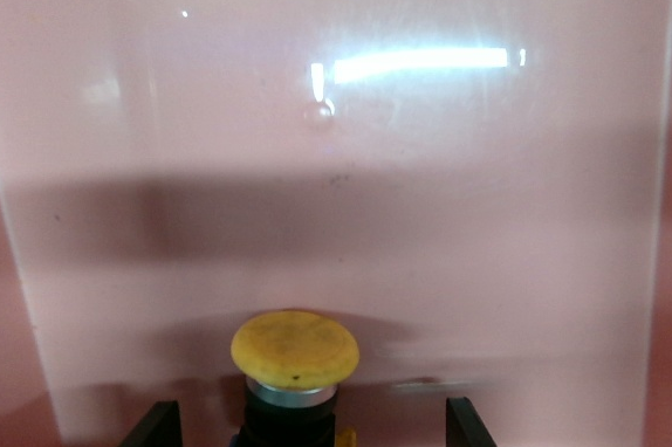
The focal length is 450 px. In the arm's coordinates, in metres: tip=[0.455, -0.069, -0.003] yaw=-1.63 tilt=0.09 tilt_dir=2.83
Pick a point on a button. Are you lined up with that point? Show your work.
Button: at (293, 370)
Spot straight below the gripper: (315, 413)
Error right in the image ≈ -0.005 m
Error up in the image ≈ 0.027 m
Image right, in the arm's axes = (cos(yaw), sin(yaw)) = (cos(-1.63), sin(-1.63)) = (-0.059, -0.998)
Image up, in the arm's axes = (-sin(yaw), cos(yaw)) = (0.998, -0.059)
Move = error right × image right + error up × image up = -0.005 × (-0.059, -0.998) + 0.027 × (0.998, -0.059) = (0.027, 0.003) m
New position = tip + move = (0.455, -0.069) + (0.027, 0.003) = (0.482, -0.066) m
Distance to move = √(0.027² + 0.003²) = 0.027 m
Lined up (within 0.02 m)? 0.027 ≥ 0.02, so no
